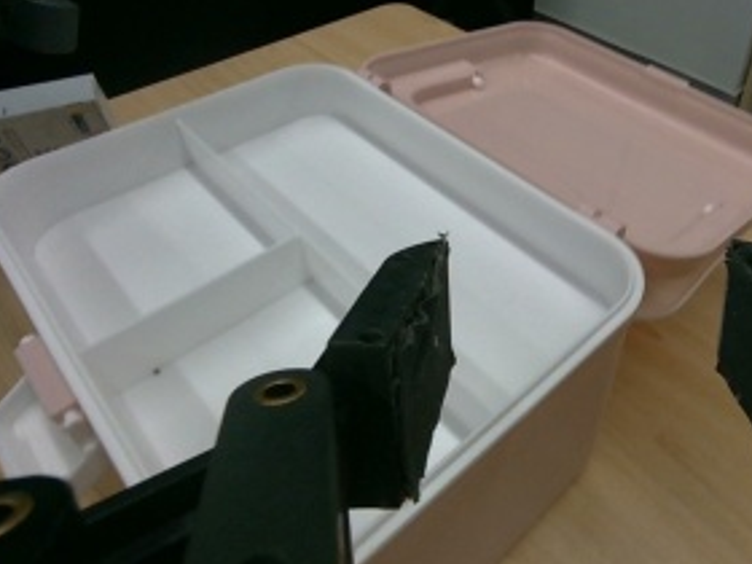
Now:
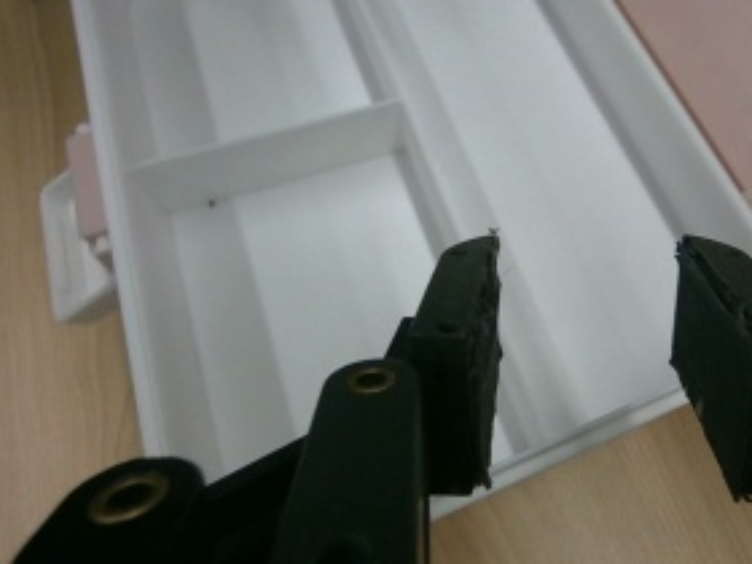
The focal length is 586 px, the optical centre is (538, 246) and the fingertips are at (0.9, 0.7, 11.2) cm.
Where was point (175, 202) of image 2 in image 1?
[122, 380]
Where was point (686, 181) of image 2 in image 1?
[543, 227]
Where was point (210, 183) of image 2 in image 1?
[151, 351]
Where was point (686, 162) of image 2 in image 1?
[534, 208]
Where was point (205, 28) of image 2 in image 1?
[107, 245]
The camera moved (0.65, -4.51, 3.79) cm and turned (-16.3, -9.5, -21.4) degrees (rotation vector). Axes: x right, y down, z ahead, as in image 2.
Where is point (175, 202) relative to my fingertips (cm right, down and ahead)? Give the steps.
Same point in image 1: (122, 380)
Lens distortion: small
Without the rotation = (122, 380) rotated by (16.3, 9.5, 21.4) degrees = (260, 80)
Shift in y = 80 − 202 = -122 px
Pixels from centre = 80 − 246 = -166 px
Depth = (focal length × move down − pixels from centre × move ahead) ÷ shift = (586 × (-4.51) − (-166) × 3.79) ÷ (-122) = (-2642.86 − (-629.14)) ÷ (-122) = -2013.72 ÷ (-122) = 16.5 cm
Right of the camera = (x − centre x) × depth ÷ focal length = (175 − 538) × 16.5 ÷ 586 = -10.2 cm
Down from the camera = (y − centre y) × depth ÷ focal length = (202 − 246) × 16.5 ÷ 586 = -1.2 cm
Offset = (right, down, depth) − fingertips = (-10.2, -1.2, 16.5) − (0.9, 0.7, 11.2) = (-11.1, -1.9, 5.3) cm
Would the fingertips close on that exact spot? no
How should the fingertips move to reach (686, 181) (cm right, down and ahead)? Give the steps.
Same point in image 1: (543, 227)
Lens distortion: small
Without the rotation = (543, 227) rotated by (16.3, 9.5, 21.4) degrees = (682, 78)
Shift in y = 78 − 181 = -103 px
Pixels from centre = 78 − 246 = -168 px
Depth = (focal length × move down − pixels from centre × move ahead) ÷ shift = (586 × (-4.51) − (-168) × 3.79) ÷ (-103) = (-2642.86 − (-636.72)) ÷ (-103) = -2006.14 ÷ (-103) = 19.5 cm
Right of the camera = (x − centre x) × depth ÷ focal length = (686 − 538) × 19.5 ÷ 586 = 4.9 cm
Down from the camera = (y − centre y) × depth ÷ focal length = (181 − 246) × 19.5 ÷ 586 = -2.2 cm
Offset = (right, down, depth) − fingertips = (4.9, -2.2, 19.5) − (0.9, 0.7, 11.2) = (4.0, -2.9, 8.3) cm
Would the fingertips close on that exact spot? no
